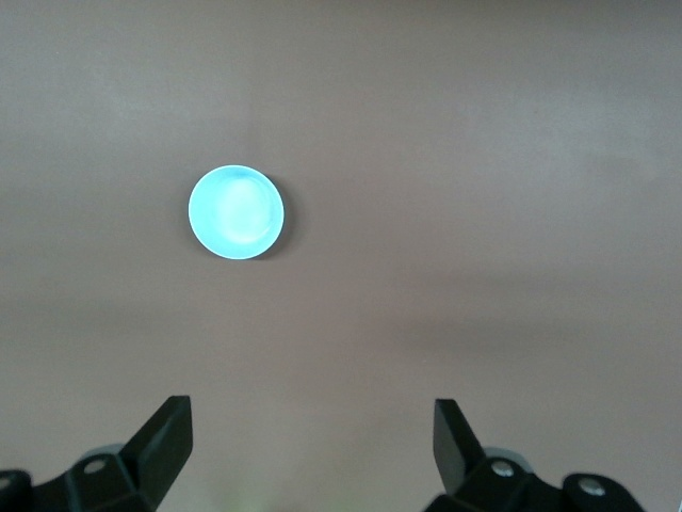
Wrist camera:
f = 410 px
| pixel (185,280) camera distance (cm) | 57.8 |
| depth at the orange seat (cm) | Not found. |
| distance from camera to pixel (136,272) (cm) | 57.3 |
| the blue bowl z distance from camera (cm) | 56.2 |
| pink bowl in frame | No. |
